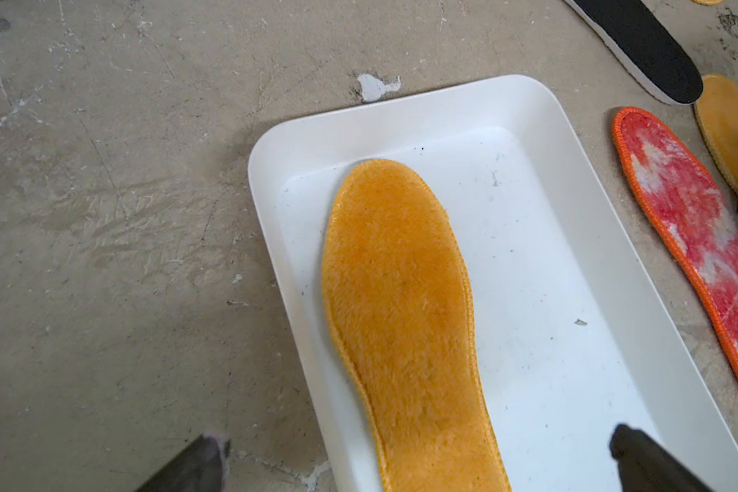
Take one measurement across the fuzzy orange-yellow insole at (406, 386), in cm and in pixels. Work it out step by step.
Real size ≈ 6.0 cm
Edge pixels: (361, 397), (477, 371)
Size in pixels = √((477 − 361)² + (397 − 371)²) = 119 px
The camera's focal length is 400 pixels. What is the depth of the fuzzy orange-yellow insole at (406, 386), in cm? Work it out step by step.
Depth = focal length × real size / size in pixels = 400 × 6.0 / 119 = 20.2 cm
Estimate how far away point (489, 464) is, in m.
0.198
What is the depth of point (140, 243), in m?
0.204
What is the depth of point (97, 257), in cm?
19.7
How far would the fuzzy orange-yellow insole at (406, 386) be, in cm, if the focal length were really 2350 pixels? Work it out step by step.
Depth = focal length × real size / size in pixels = 2350 × 6.0 / 119 = 118.5 cm
